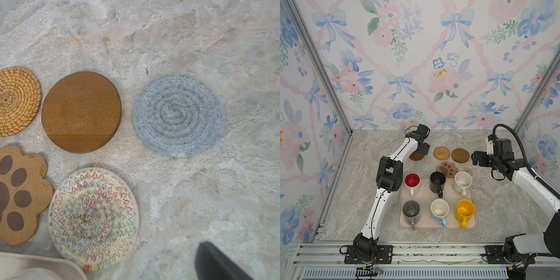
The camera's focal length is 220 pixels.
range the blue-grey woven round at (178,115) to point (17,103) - 22.3 cm.
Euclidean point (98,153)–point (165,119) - 9.4 cm.
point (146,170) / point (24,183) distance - 15.4 cm.
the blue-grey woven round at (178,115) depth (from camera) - 28.9 cm.
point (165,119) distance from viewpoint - 28.8 cm.
